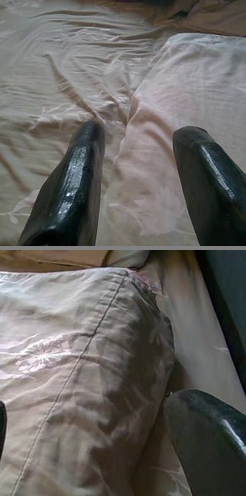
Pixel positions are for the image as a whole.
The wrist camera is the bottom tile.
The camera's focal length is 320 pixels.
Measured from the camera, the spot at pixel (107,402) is three hundred four millimetres away.
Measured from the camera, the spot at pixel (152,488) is three hundred fifty-five millimetres away.
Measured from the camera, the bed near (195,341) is five hundred forty-eight millimetres away.
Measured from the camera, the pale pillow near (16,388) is three hundred one millimetres away.
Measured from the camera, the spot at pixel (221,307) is five hundred eighty-four millimetres away.
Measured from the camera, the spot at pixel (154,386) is four hundred two millimetres away.
